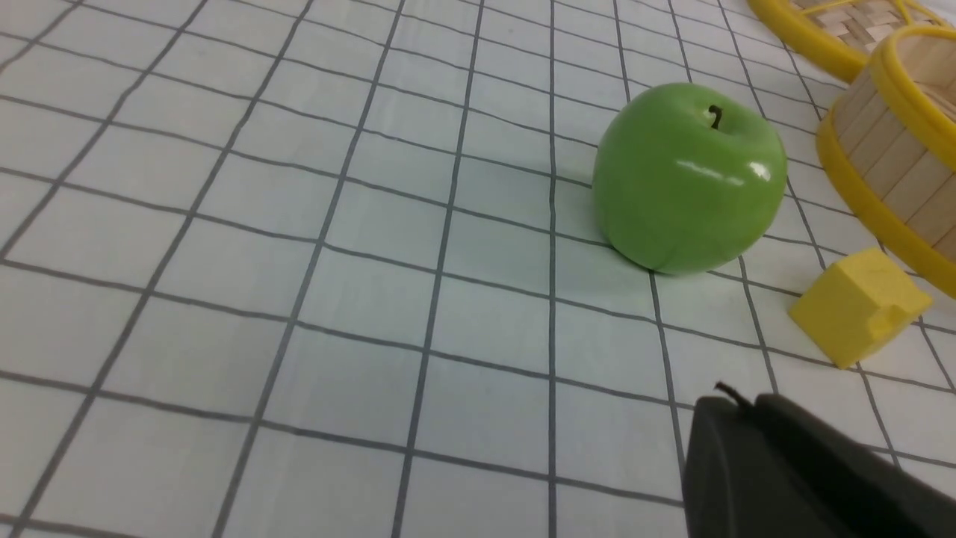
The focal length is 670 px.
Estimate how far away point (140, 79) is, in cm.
30.1
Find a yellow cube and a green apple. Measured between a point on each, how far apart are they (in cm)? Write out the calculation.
Yellow cube: pixel (859, 305), depth ≈ 28.6 cm
Green apple: pixel (687, 178), depth ≈ 26.3 cm
Offset in the image plane ≈ 9.4 cm
Depth offset = 28.6 − 26.3 = 2.3 cm
Straight-line distance = √(offset in the image plane² + depth offset²) = √(9.4² + 2.3²) = 9.7 cm
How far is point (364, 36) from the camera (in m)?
0.375
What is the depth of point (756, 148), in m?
0.267
